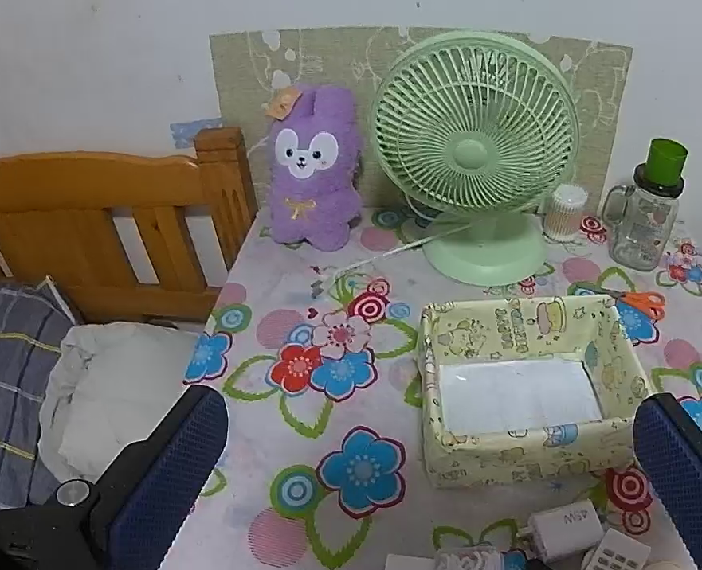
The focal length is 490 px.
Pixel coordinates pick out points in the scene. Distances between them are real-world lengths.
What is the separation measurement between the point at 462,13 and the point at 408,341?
41.9 cm

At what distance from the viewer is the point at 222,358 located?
56.2 centimetres

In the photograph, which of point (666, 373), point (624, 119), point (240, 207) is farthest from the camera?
point (240, 207)

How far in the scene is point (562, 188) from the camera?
2.121 ft

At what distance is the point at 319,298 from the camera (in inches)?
24.63

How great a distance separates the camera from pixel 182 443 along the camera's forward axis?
3.78 inches

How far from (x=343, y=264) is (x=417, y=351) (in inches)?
7.08

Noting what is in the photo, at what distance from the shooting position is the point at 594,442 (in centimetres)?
35.4

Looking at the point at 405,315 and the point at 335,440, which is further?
the point at 405,315

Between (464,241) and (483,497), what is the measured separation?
0.354 m

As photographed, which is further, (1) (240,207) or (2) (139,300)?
(2) (139,300)

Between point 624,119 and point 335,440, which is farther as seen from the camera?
point 624,119

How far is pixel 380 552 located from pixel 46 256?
89.9 cm

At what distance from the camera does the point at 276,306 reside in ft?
2.030

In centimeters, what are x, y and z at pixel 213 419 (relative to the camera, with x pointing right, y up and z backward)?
(-3.3, -3.2, -11.2)

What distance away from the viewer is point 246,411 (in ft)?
1.654

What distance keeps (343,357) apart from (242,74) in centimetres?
41.9

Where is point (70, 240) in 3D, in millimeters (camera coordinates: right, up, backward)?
(-566, 78, -864)

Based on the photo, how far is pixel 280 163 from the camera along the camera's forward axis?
645mm

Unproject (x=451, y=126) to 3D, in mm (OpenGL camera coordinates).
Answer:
(93, 149, -438)

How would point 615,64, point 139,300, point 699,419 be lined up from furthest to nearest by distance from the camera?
point 139,300, point 615,64, point 699,419

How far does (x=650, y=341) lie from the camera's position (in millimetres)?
515

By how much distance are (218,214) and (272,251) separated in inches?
5.26
